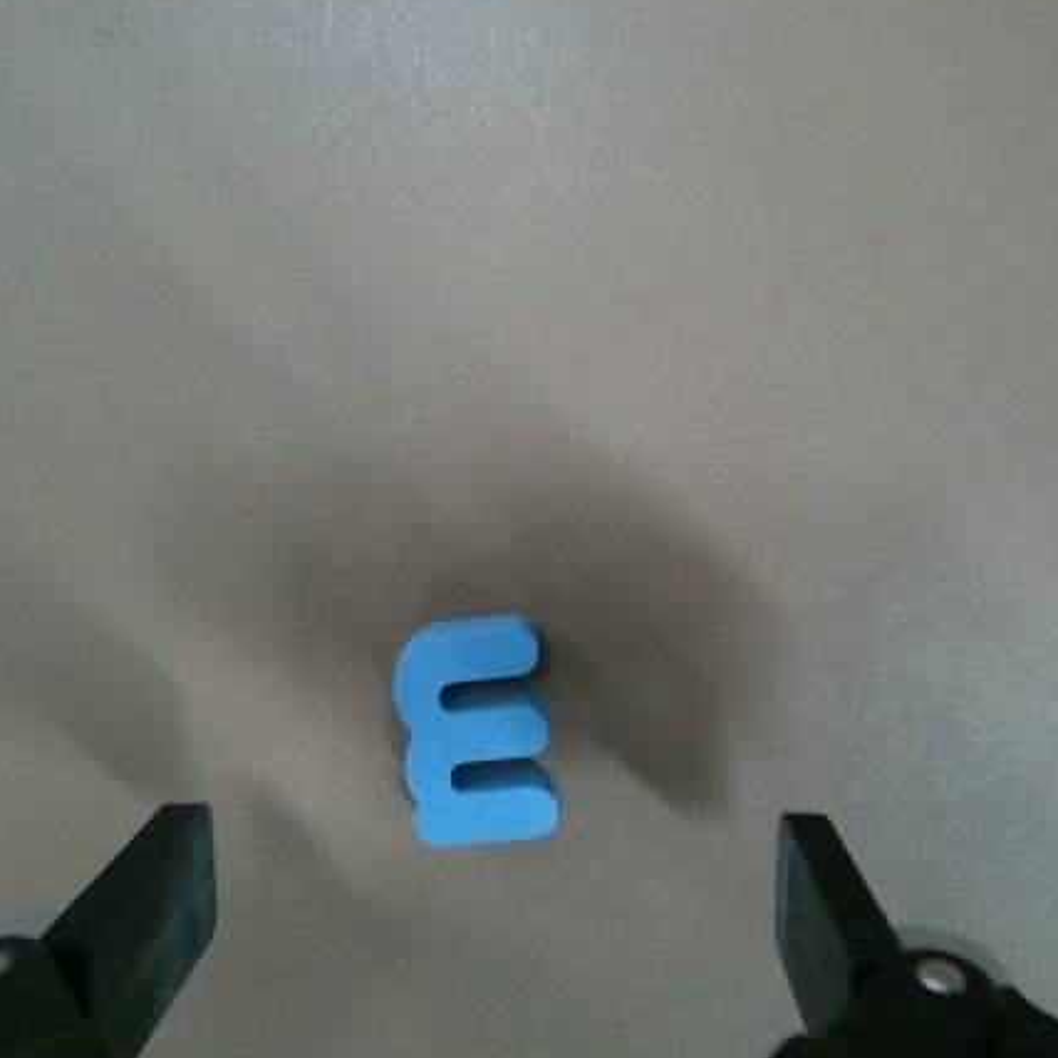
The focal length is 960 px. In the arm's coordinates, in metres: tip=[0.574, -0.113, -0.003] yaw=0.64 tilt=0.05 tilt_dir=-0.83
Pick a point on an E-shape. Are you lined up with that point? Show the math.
E-shape: pixel (476, 786)
Where the gripper would land: (498, 844)
Gap right in the picture ~ -0.003 m
Gap up in the picture ~ 0.015 m
Picture right, in the arm's axes = (cos(yaw), sin(yaw)) = (cos(0.64), sin(0.64)) = (0.802, 0.597)
Picture up, in the arm's axes = (-sin(yaw), cos(yaw)) = (-0.597, 0.802)
Move = gap right * picture right + gap up * picture up = -0.003 * (0.802, 0.597) + 0.015 * (-0.597, 0.802) = (-0.011, 0.010) m
New position = tip + move = (0.574, -0.113) + (-0.011, 0.010) = (0.563, -0.103) m
Length of the move = sqrt((-0.011)**2 + 0.010**2) = 0.015 m
Lined up (within 0.02 m)? 0.015 < 0.02, so yes
